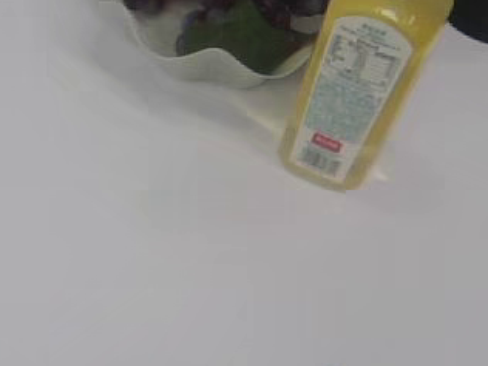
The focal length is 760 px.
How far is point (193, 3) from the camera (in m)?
0.567
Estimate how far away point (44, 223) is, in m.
0.447
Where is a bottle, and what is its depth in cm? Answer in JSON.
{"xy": [393, 0], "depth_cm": 38.3}
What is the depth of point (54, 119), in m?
0.497
